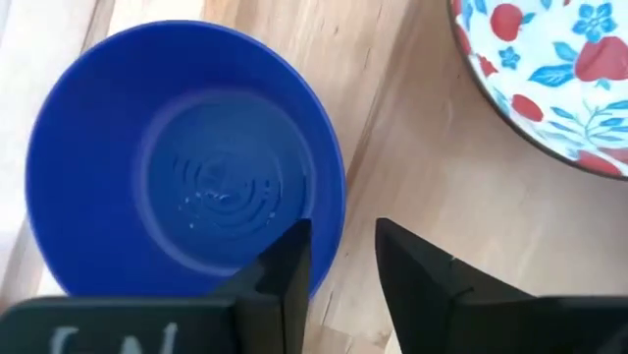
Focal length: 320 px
- the floral bowl seen at (549, 68) distance to camera: 141 millimeters
- depth of the point at (180, 157): 151 millimeters
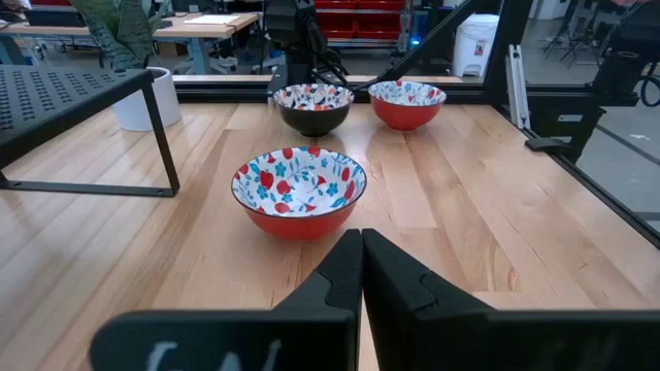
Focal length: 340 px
- the floral bowl seen at (300, 191) distance to camera: 358 millimeters
- depth of the point at (89, 163): 433 millimeters
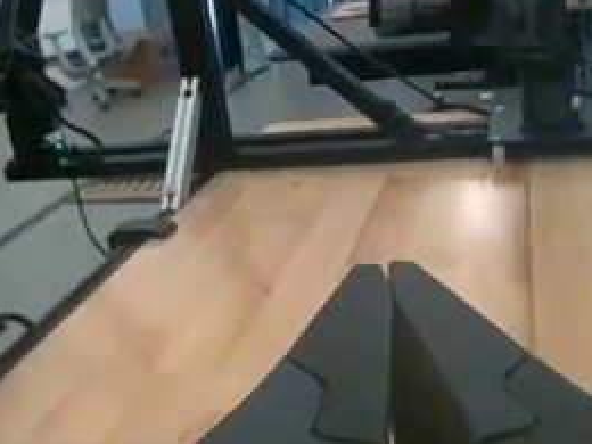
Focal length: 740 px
- the point at (44, 342) distance to camera: 529 millimeters
- depth of the point at (590, 381): 396 millimeters
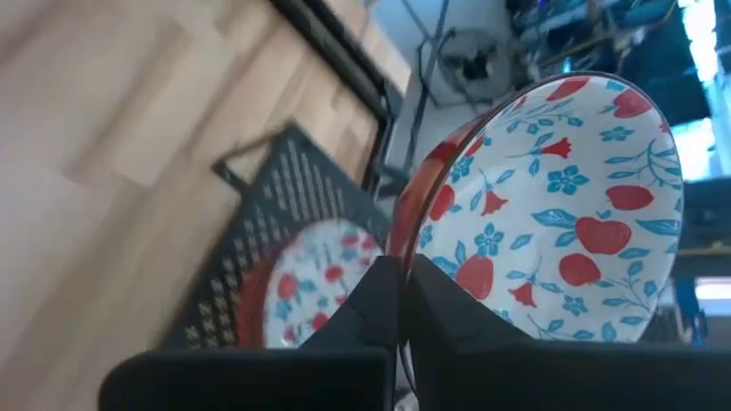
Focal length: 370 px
- the mini bowl seen at (560, 195) distance to camera: 157 millimeters
- depth of the point at (571, 86): 122 millimeters
